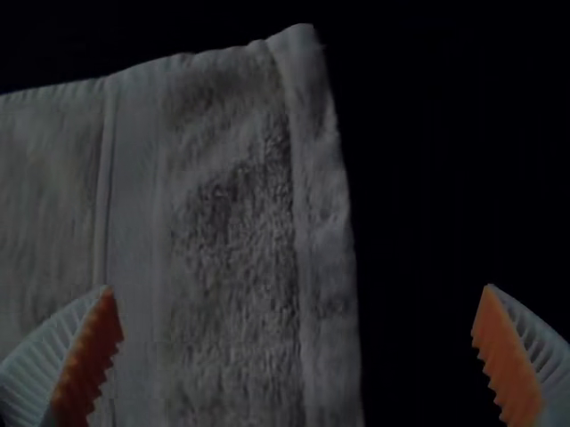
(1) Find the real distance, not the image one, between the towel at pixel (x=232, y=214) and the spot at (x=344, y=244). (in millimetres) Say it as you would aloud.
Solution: thirty-seven millimetres
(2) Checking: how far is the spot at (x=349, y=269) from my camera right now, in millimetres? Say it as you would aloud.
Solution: one hundred fifty millimetres
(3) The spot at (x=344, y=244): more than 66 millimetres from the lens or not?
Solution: yes
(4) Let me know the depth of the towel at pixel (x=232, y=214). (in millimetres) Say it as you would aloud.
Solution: one hundred sixty millimetres
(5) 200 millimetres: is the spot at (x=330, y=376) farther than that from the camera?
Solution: no
